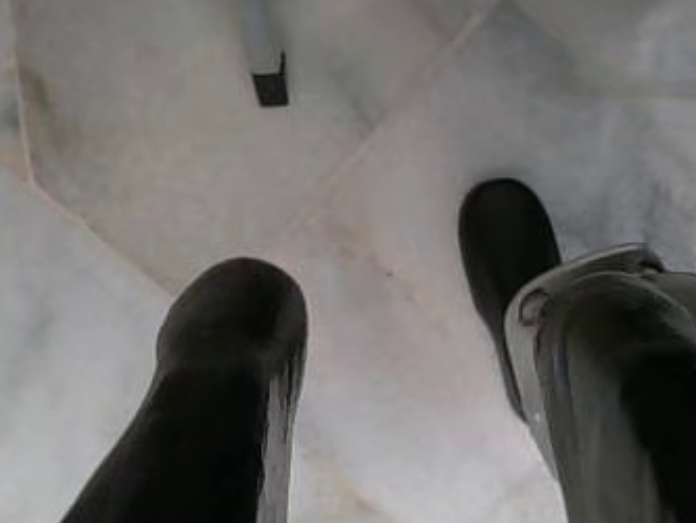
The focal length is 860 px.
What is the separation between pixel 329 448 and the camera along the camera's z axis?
649 millimetres

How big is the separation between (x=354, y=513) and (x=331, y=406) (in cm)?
8.7

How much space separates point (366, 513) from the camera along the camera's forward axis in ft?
2.14

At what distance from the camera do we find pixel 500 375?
63.7 cm

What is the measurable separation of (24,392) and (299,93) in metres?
0.31

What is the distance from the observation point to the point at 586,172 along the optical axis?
2.023 ft

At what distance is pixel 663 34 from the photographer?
0.60 meters

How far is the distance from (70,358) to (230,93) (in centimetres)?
23.6

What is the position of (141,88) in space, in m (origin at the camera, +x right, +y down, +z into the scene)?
(-0.149, -0.124, 0.620)

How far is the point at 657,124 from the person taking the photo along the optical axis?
2.001ft

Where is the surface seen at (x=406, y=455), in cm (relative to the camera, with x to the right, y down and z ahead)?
(4.6, 14.9, 64.5)

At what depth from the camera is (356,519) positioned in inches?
25.74

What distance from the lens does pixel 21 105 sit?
0.62 metres

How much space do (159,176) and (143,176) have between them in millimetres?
12

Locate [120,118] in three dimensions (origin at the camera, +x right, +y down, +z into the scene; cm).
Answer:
(-16.5, -10.4, 62.3)

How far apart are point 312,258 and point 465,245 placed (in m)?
0.11

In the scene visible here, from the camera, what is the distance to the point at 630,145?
24.13 inches

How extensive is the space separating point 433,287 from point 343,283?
2.63 inches
